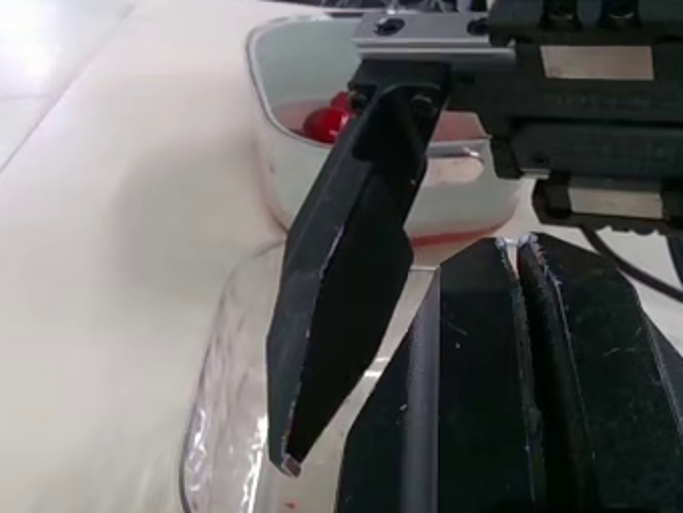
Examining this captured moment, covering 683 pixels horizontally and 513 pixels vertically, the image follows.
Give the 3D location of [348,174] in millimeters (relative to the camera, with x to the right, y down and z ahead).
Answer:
(1, -14, 136)

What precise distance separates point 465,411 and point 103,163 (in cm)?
44.6

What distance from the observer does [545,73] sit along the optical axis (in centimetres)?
13.5

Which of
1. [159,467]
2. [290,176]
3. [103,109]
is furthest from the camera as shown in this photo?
[103,109]

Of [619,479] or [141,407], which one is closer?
[619,479]

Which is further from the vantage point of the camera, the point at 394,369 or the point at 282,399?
the point at 282,399

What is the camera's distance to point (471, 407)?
64mm

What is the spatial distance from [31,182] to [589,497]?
17.80 inches

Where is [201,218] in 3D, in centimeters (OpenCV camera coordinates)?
(-7.5, -2.1, 44.3)

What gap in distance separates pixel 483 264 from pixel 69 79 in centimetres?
52.4

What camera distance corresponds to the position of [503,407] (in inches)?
2.50

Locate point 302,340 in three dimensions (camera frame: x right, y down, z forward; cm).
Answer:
(-0.5, 1.2, 11.9)

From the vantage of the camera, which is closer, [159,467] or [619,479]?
[619,479]

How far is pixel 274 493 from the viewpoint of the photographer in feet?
1.013

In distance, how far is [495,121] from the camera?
0.152m

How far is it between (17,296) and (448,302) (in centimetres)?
35.6

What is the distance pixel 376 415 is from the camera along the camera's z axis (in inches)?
2.72

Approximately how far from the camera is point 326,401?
0.122 m

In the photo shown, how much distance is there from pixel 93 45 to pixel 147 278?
26.4 cm

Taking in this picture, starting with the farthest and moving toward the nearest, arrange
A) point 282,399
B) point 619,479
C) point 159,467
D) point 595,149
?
point 159,467 → point 595,149 → point 282,399 → point 619,479

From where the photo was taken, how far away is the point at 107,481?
316 mm

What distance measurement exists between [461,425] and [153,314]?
0.336m

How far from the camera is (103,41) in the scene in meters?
0.598
